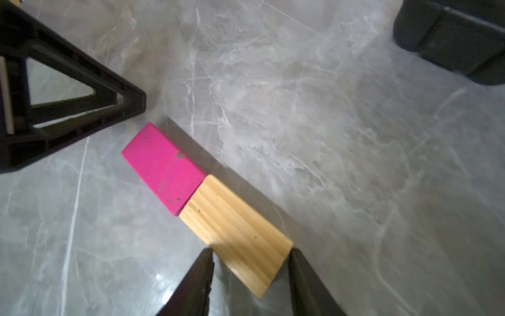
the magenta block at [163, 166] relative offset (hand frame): left by 56 millimetres / up by 33 millimetres / forward by 34 millimetres
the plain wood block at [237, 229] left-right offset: left by 8 millimetres
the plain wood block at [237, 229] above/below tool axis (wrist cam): up by 15 millimetres
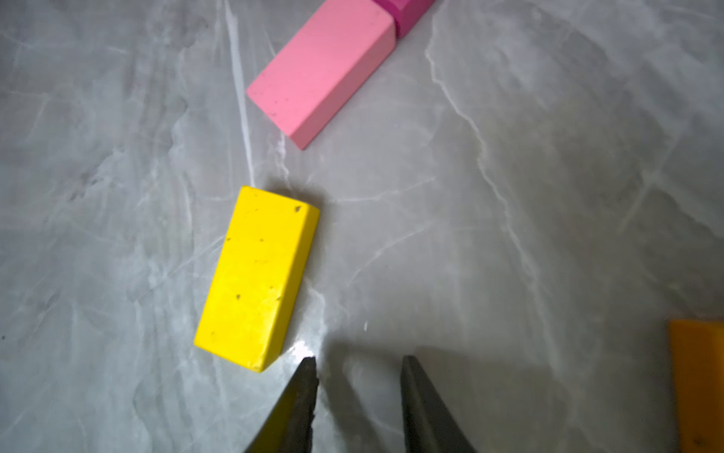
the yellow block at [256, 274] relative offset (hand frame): left by 40 millimetres / up by 30 millimetres / forward by 15 millimetres
